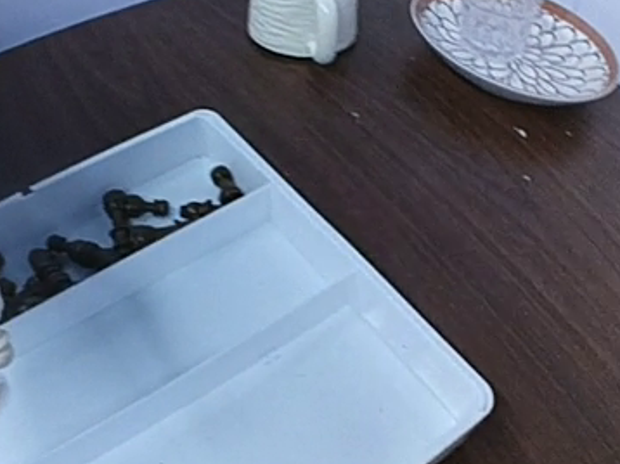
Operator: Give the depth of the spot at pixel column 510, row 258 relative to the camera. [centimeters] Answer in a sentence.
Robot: The camera is separated from the spot at pixel column 510, row 258 by 38.2 centimeters.
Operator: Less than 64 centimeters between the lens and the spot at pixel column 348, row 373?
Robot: Yes
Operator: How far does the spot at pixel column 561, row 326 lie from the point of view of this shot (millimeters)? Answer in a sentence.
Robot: The camera is separated from the spot at pixel column 561, row 326 by 350 millimeters.
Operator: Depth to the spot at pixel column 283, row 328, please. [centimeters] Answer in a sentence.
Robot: Along the camera's viewing axis, the spot at pixel column 283, row 328 is 31.0 centimeters out.
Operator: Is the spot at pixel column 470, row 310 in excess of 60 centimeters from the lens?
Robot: No
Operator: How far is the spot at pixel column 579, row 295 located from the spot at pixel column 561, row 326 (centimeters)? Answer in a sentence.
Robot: The estimated distance from the spot at pixel column 561, row 326 to the spot at pixel column 579, row 295 is 3.1 centimeters.
